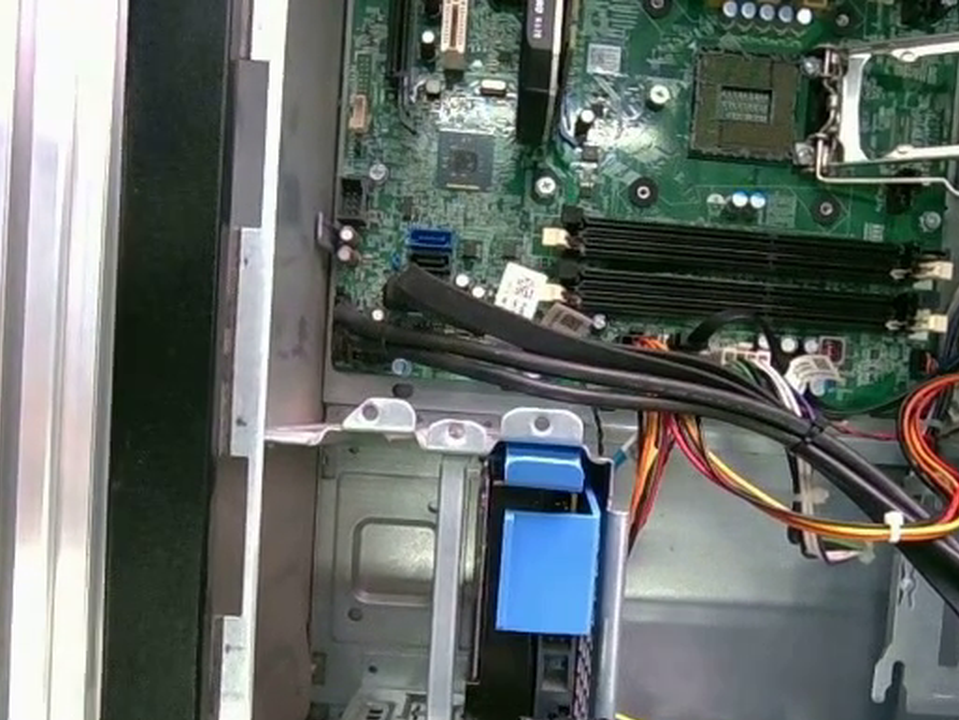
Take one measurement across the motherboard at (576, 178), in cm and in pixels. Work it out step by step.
Physical size ~ 24.3 cm
Edge pixels: (343, 161), (945, 207)
Apparent size = sqrt((945 - 343)**2 + (207 - 161)**2) = 604 px
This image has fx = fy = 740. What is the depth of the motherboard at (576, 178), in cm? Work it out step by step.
Distance from the camera = focal length * physical size / apparent size = 740 * 24.3 / 604 = 29.8 cm
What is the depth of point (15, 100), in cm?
29.8
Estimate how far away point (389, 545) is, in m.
0.311
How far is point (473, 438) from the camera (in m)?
0.156
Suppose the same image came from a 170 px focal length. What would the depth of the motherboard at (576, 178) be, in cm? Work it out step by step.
Distance from the camera = focal length * physical size / apparent size = 170 * 24.3 / 604 = 6.8 cm
